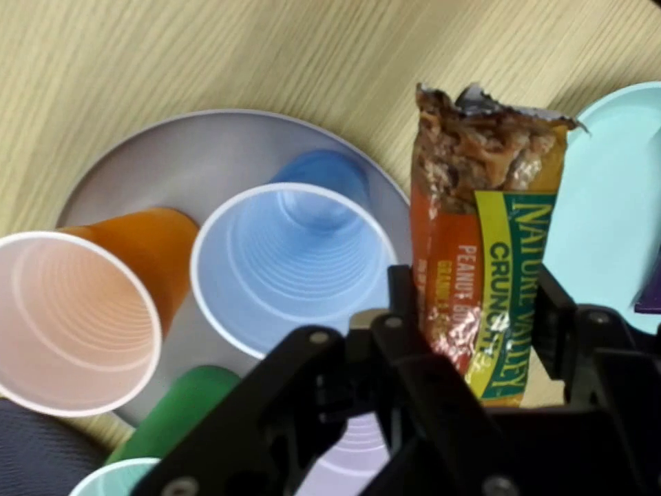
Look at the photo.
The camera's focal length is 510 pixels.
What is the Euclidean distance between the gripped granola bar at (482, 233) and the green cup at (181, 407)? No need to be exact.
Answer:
27cm.
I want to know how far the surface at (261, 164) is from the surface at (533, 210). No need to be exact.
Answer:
23cm.
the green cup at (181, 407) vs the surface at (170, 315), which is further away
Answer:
The green cup at (181, 407).
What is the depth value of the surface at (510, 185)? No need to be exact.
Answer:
13cm.
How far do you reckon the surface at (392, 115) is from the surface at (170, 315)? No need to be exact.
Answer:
18cm.
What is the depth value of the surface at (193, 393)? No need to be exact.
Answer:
35cm.
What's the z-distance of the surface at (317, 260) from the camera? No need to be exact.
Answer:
31cm.
